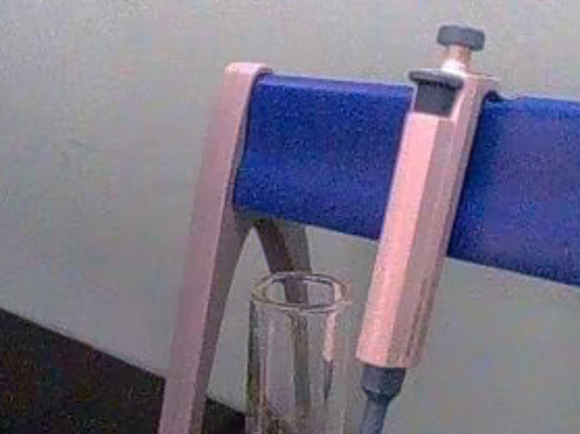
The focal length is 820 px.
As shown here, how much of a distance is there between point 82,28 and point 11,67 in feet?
0.362

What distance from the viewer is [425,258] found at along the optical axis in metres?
0.324

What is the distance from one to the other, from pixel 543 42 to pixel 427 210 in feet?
0.516

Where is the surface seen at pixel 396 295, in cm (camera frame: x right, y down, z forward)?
(4.1, 3.1, 32.3)

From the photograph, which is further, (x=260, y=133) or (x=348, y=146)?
(x=260, y=133)

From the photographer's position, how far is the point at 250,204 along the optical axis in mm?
408

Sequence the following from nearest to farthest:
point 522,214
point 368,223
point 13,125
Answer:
1. point 522,214
2. point 368,223
3. point 13,125

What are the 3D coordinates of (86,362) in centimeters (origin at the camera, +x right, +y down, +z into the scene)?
(-17.8, 12.7, 70.0)

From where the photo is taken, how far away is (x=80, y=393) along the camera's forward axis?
2.109ft

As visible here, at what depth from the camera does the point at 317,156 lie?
38.5cm

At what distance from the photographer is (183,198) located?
2.045 ft

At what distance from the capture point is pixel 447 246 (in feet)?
1.114

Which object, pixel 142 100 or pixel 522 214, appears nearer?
pixel 522 214

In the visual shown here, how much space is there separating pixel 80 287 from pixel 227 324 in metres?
0.185

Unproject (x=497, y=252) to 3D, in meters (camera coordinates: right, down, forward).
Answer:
(0.082, 0.014, 0.328)

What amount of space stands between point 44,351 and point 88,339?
42 millimetres

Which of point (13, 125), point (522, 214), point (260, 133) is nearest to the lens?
point (522, 214)

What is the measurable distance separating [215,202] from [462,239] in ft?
0.440

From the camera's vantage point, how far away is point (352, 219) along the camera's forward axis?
0.370 metres

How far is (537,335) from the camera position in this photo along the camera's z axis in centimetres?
46.1

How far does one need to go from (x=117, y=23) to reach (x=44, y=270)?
0.261 meters

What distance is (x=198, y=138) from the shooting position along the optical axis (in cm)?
60.0

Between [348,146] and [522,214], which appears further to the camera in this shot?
[348,146]
